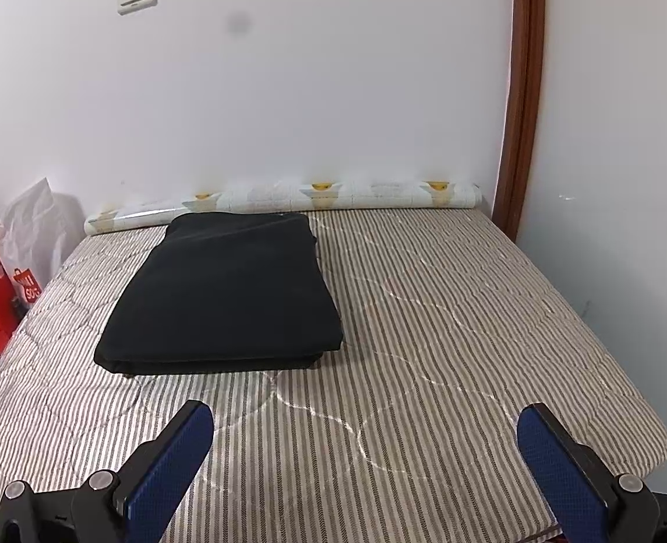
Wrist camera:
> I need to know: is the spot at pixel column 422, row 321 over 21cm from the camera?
Yes.
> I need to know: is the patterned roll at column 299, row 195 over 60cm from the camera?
Yes.
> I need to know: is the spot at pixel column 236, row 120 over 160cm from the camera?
No.
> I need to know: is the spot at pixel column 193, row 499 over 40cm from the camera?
No.
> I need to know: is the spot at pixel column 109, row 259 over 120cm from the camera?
No.
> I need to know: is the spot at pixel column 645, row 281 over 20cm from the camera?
Yes.
